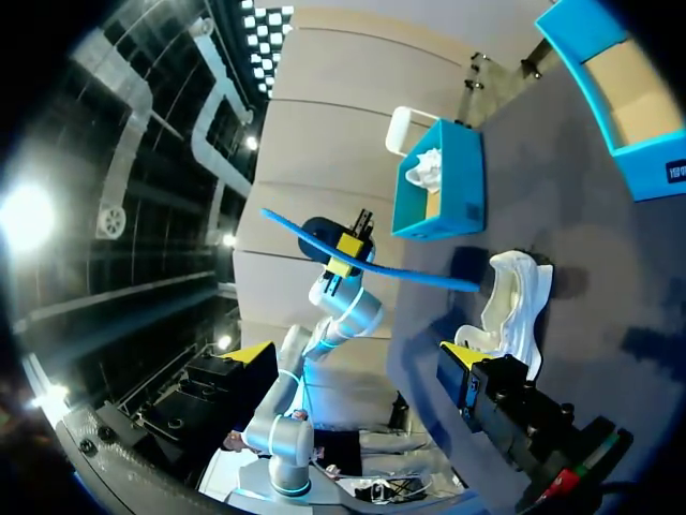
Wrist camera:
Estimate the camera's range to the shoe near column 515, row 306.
28.7 cm

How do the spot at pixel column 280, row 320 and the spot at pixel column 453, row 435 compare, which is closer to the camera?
the spot at pixel column 453, row 435

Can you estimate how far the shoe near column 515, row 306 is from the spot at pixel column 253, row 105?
624.9 cm

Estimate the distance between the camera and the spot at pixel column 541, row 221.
32.6 cm

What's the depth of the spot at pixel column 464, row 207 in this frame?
50.2 cm

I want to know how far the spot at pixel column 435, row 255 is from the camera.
76.9 cm

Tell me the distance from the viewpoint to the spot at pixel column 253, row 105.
415.4 cm

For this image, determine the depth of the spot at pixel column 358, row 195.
199.9 cm

